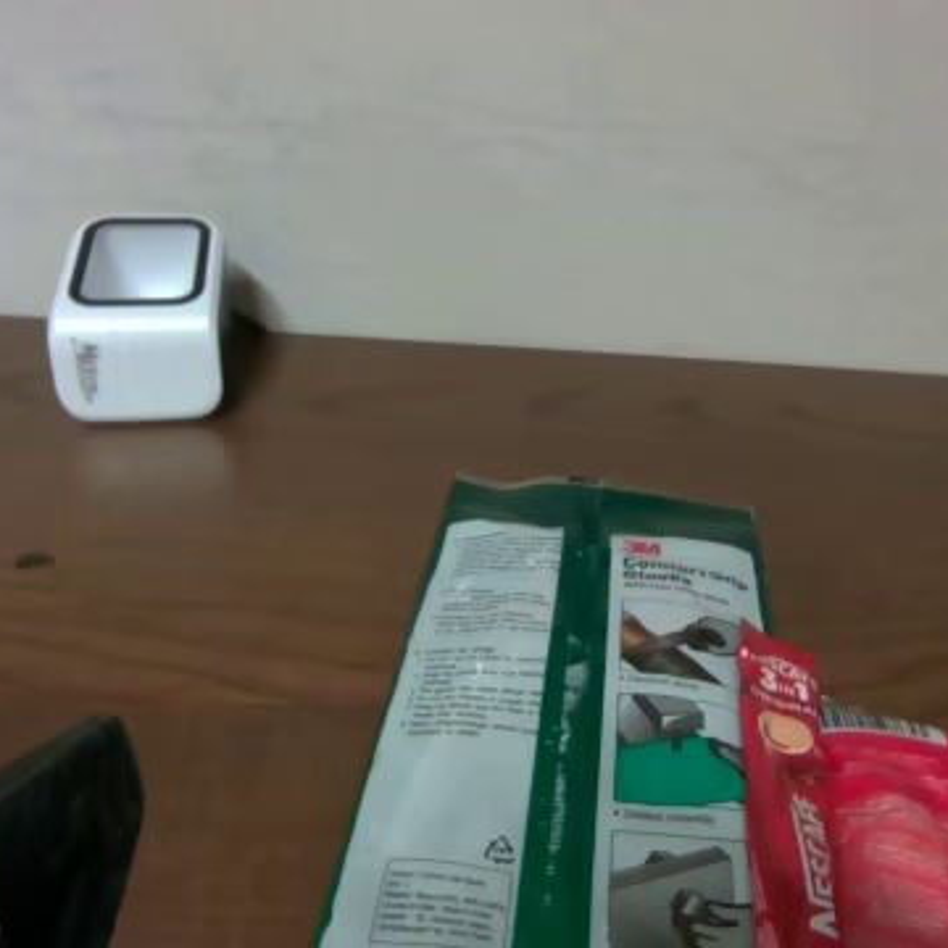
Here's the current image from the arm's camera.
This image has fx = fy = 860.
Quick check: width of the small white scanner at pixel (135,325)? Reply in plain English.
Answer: The estimated width of the small white scanner at pixel (135,325) is 9.0cm.
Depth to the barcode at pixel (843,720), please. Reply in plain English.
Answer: From the lens, the barcode at pixel (843,720) is about 28.3cm away.
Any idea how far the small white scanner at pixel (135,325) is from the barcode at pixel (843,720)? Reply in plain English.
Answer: The straight-line distance between the small white scanner at pixel (135,325) and the barcode at pixel (843,720) is 39.8cm.
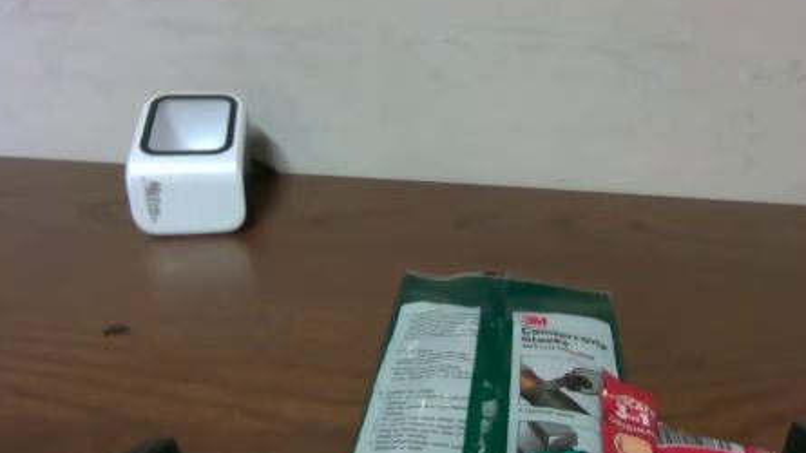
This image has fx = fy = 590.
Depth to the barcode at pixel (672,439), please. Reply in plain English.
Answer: From the lens, the barcode at pixel (672,439) is about 28.1cm away.
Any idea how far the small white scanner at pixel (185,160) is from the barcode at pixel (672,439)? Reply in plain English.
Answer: The straight-line distance between the small white scanner at pixel (185,160) and the barcode at pixel (672,439) is 40.3cm.
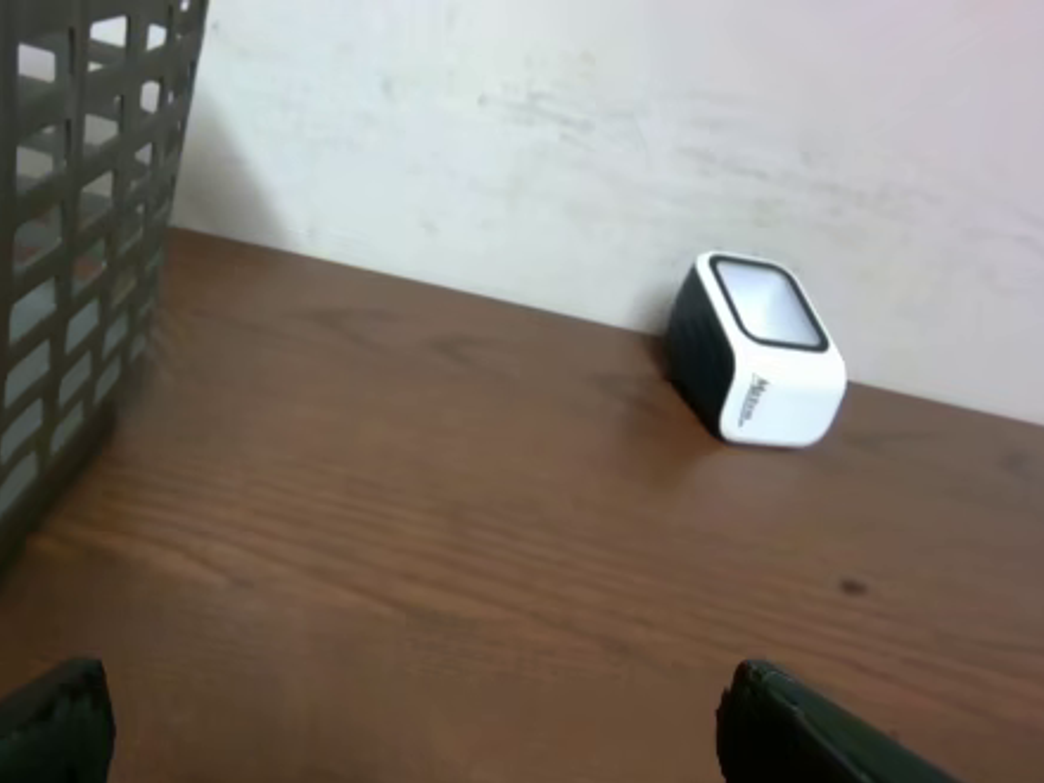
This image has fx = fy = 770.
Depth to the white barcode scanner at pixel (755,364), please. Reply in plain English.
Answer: From the lens, the white barcode scanner at pixel (755,364) is about 47.9cm away.
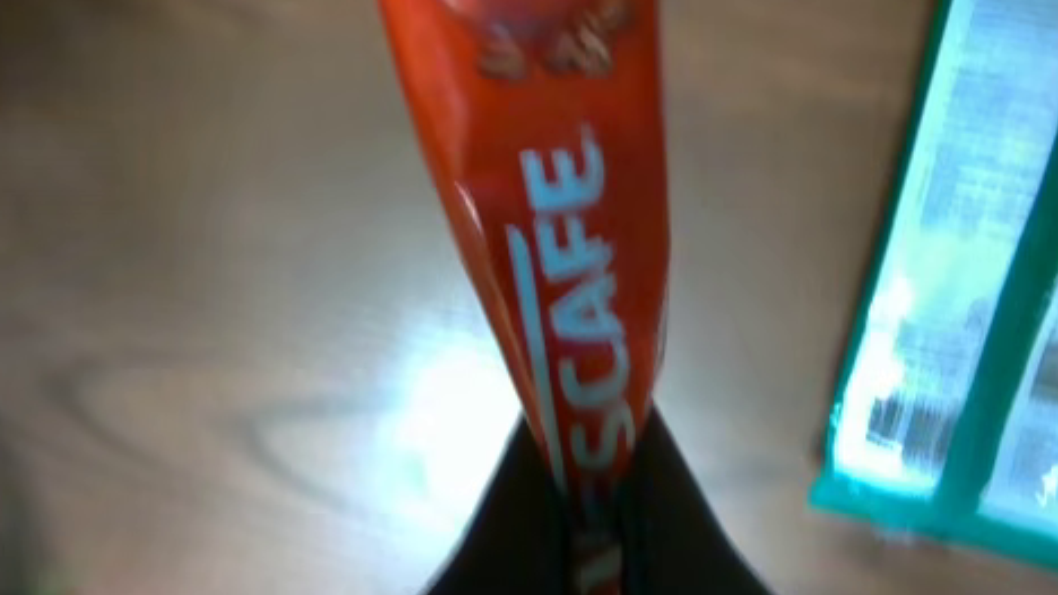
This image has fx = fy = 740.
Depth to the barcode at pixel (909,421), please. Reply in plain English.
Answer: From the lens, the barcode at pixel (909,421) is about 33.0cm away.
